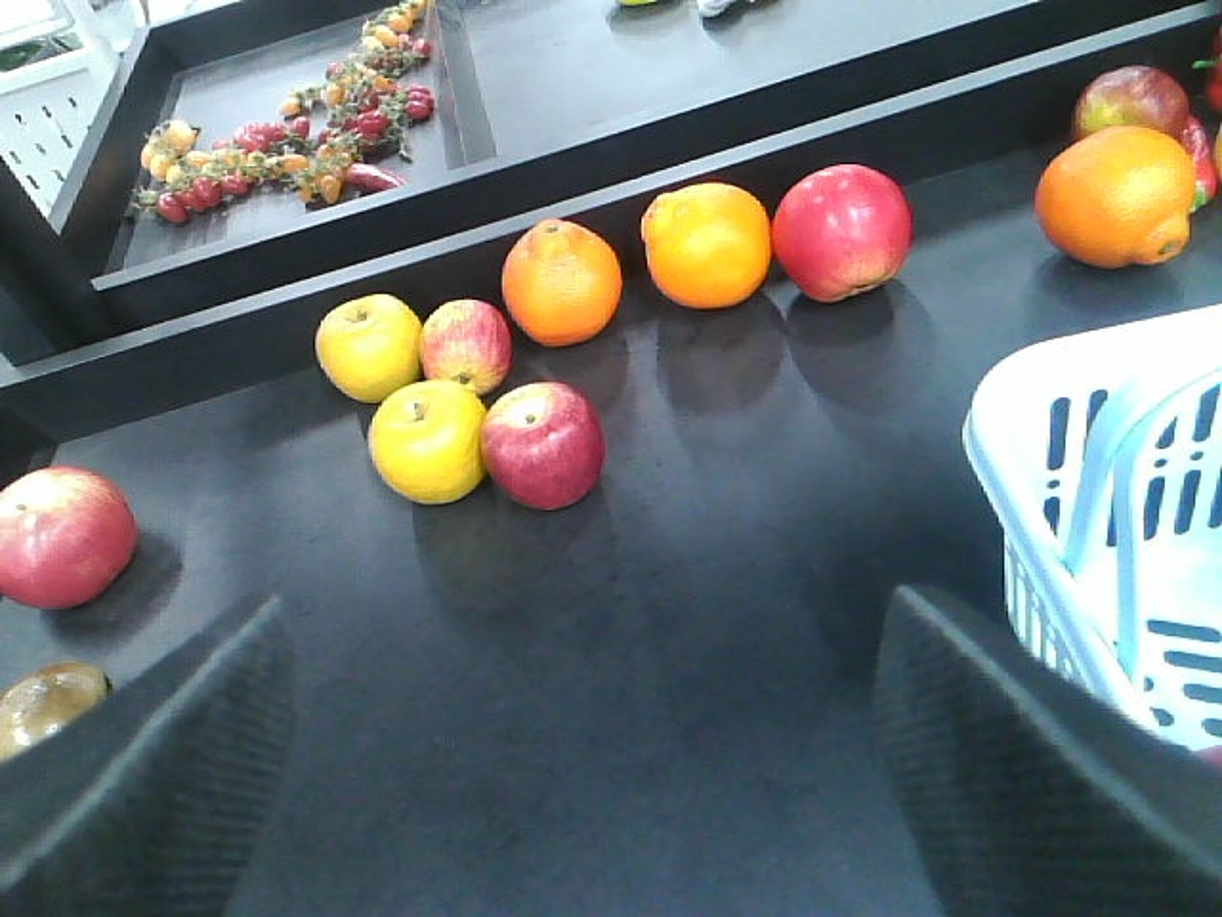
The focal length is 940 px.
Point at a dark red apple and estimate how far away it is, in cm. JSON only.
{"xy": [541, 434], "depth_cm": 57.3}
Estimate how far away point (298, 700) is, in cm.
54.6
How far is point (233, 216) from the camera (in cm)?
102.2
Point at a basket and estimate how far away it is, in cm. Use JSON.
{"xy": [1093, 430], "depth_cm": 42.4}
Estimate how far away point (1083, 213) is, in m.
0.616
